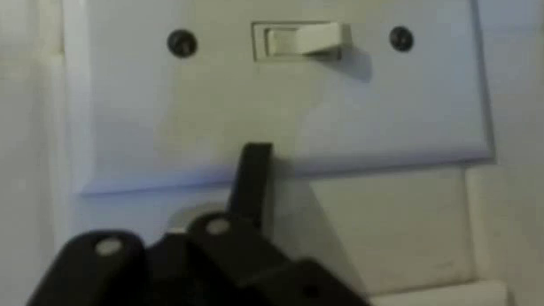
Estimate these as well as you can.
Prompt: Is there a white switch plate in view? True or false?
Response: true

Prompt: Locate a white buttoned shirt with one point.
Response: No white buttoned shirt in view, so I can't say.

